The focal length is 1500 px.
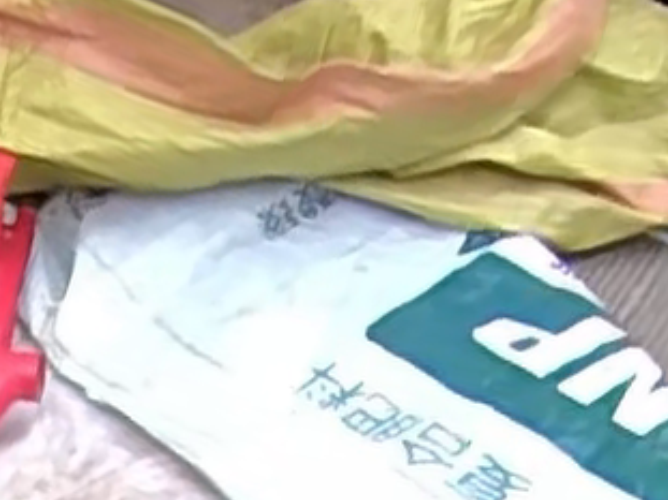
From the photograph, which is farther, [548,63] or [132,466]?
[548,63]

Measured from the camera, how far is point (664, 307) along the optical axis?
1.044 m

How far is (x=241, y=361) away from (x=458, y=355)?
0.145 meters

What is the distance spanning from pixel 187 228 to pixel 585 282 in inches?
11.12

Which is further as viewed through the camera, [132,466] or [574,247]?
[574,247]

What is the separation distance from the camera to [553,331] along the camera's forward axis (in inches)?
39.67

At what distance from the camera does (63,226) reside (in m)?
1.126

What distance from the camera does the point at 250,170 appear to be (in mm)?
1055

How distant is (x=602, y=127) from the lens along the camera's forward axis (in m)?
1.069

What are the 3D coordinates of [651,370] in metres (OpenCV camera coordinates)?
(0.199, 0.076, 0.947)

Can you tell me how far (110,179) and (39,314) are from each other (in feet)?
0.356

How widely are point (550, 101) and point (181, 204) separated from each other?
26.9 cm

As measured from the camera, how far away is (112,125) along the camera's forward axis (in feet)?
3.349

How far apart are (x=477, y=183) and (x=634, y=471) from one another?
10.08 inches

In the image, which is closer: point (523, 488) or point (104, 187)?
point (523, 488)

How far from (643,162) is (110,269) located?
1.259ft

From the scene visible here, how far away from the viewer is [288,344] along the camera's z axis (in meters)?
1.009

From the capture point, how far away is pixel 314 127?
1000mm

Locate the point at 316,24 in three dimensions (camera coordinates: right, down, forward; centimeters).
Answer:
(-1.2, -15.7, 105.6)

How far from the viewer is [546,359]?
98.4 centimetres

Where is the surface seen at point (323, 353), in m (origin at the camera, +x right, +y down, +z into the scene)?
(-0.007, 0.069, 1.006)
